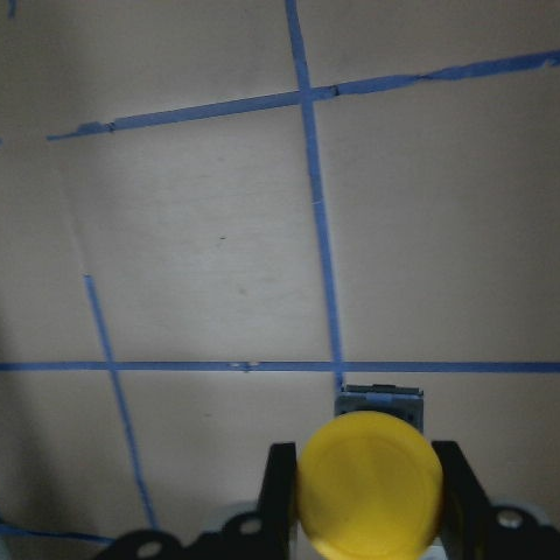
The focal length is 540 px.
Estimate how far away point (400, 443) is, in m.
0.142
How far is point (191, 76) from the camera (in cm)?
44.7
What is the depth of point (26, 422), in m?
0.643
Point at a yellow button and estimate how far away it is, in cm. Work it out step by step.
Pixel: (369, 469)
Edges: (298, 485), (441, 485)
Size in pixels = 441 − 298 = 143 px
Physical size ≈ 3.7 cm
Depth = focal length × physical size ÷ size in pixels = 540 × 3.7 ÷ 143 = 14.0 cm
